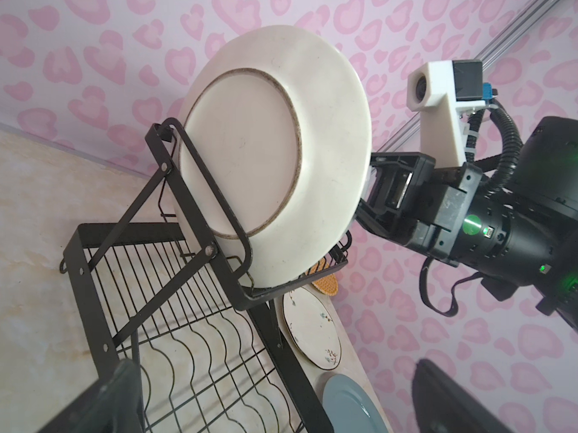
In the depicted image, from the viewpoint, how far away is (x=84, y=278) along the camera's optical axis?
1.112 feet

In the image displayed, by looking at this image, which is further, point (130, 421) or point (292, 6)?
point (292, 6)

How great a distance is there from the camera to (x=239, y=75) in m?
0.237

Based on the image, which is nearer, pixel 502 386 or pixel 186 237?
pixel 186 237

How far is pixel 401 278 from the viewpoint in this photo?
843 mm

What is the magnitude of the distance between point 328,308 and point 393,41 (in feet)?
2.195

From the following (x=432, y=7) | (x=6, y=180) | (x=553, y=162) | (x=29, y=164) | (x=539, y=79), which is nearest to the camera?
(x=553, y=162)

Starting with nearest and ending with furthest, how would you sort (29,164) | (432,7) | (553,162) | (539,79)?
(553,162) < (29,164) < (432,7) < (539,79)

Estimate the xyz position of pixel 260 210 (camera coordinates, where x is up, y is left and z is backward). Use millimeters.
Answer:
(5, 24, -226)

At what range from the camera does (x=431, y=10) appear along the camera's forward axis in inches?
26.13

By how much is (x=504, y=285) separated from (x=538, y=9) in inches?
33.22

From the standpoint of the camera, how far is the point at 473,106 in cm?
22.8

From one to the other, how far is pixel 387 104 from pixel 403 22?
7.61 inches

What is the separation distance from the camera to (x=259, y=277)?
0.780 ft

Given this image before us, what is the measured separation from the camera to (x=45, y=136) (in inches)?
19.62

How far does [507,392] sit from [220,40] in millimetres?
911

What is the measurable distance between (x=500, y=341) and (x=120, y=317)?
787mm

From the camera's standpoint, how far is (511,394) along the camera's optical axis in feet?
2.147

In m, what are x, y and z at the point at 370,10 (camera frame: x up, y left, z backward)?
(0.406, -0.170, -0.607)

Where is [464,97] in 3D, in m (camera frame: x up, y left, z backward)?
(0.087, -0.135, -0.229)

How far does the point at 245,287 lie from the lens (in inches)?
9.58

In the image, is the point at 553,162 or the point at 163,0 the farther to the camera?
the point at 163,0

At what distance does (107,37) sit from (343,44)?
1.522 ft
